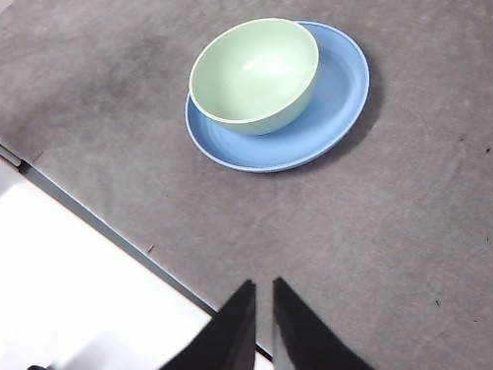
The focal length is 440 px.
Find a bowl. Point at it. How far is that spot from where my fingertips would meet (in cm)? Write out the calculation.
Where the fingertips would meet: pixel (265, 294), depth ≈ 12.3 cm
Bowl: pixel (254, 71), depth ≈ 49.6 cm
Ahead = object depth - fingertip depth = 49.6 - 12.3 = 37.3 cm
Right of the fingertips ≈ -0.9 cm
Down from the fingertips ≈ -16.0 cm
Distance = √(ahead² + right² + down²) = √(37.3² + (-0.9)² + (-16.0)²) = 40.6 cm
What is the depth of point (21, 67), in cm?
64.5
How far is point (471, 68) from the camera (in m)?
0.441
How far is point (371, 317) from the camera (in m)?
0.355
